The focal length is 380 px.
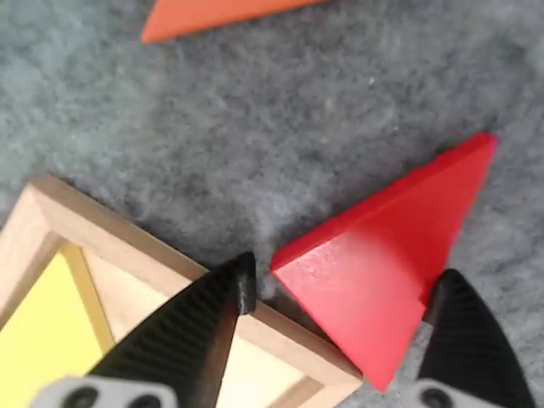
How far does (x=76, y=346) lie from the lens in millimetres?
130

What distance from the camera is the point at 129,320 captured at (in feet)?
0.444

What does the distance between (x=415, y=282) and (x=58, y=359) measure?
0.121 m

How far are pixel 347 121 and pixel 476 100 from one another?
0.033 m

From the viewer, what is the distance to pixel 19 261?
0.377 feet

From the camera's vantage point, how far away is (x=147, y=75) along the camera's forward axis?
10.2cm

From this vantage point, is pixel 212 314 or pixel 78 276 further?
pixel 78 276

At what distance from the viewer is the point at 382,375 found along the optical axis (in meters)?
0.133

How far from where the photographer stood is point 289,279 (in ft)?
0.379

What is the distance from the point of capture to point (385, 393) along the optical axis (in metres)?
0.154

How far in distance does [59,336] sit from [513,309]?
0.155 metres

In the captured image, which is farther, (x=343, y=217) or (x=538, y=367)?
(x=538, y=367)

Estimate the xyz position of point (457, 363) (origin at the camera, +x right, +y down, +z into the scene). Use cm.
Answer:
(4.0, 3.5, 8.2)

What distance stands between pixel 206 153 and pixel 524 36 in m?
0.086

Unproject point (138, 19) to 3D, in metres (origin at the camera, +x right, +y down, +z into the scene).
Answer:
(-0.032, -0.044, 0.095)

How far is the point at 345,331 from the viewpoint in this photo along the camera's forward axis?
0.406 feet

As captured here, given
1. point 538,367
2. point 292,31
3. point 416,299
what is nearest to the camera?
point 292,31
